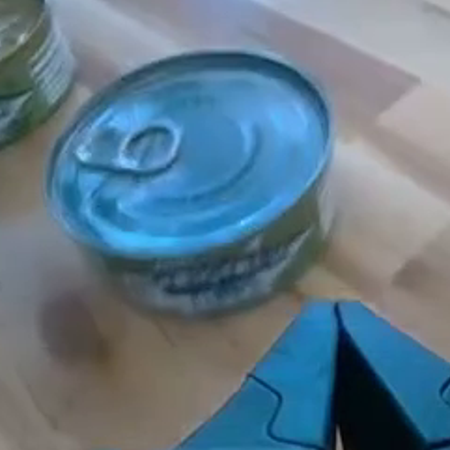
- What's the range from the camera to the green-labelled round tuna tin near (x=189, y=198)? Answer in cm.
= 16.3
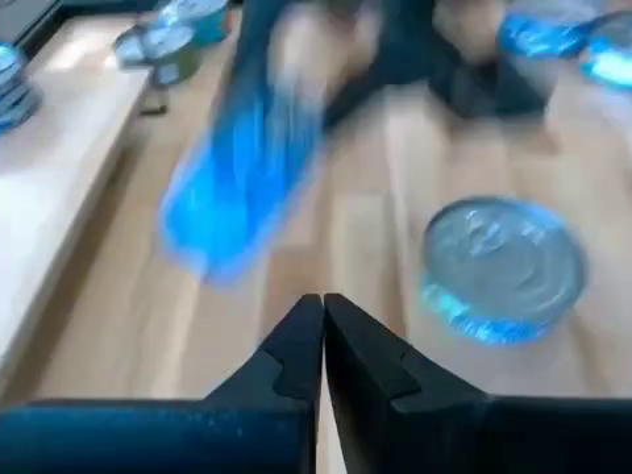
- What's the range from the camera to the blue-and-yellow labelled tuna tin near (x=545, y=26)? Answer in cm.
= 40.4
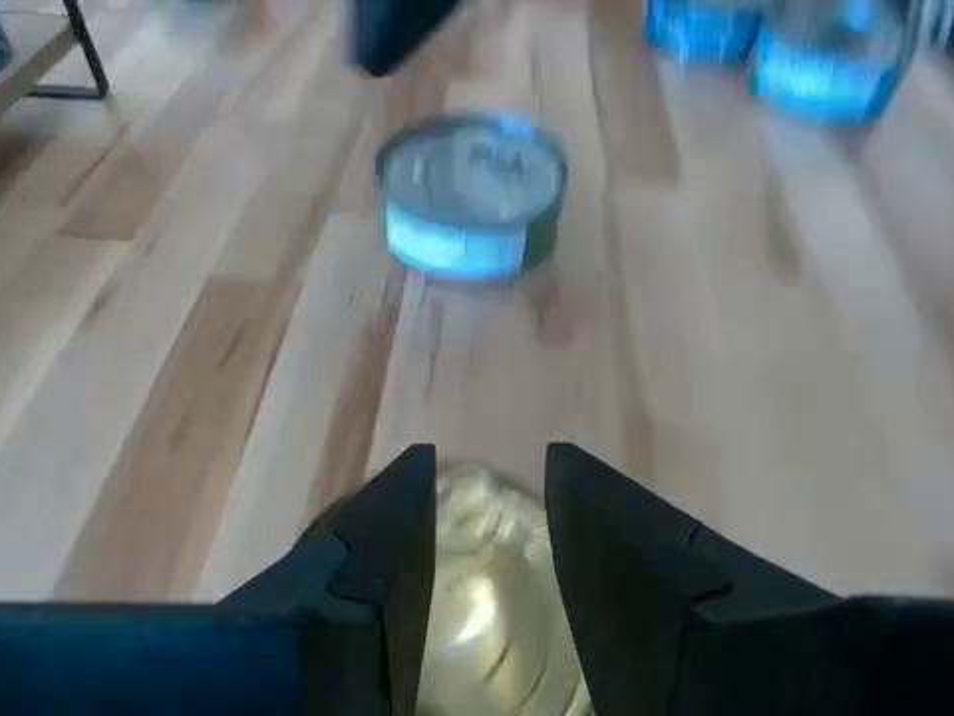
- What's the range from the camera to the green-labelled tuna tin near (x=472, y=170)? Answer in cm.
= 27.5
